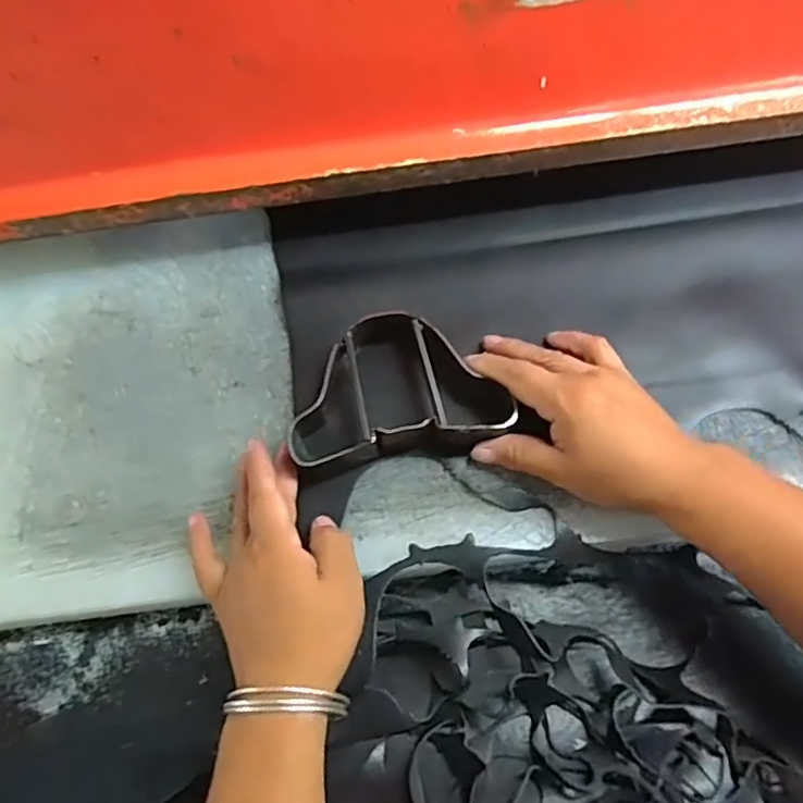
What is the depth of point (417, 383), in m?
0.41
